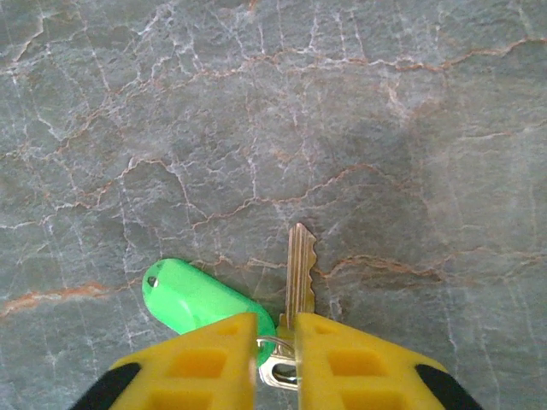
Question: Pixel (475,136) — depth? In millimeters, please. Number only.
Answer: 83

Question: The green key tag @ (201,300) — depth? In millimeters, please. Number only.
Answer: 104

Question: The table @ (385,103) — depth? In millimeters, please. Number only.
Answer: 88

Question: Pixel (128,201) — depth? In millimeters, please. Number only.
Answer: 113

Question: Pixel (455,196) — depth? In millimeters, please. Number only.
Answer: 86

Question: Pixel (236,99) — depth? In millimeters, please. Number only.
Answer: 99

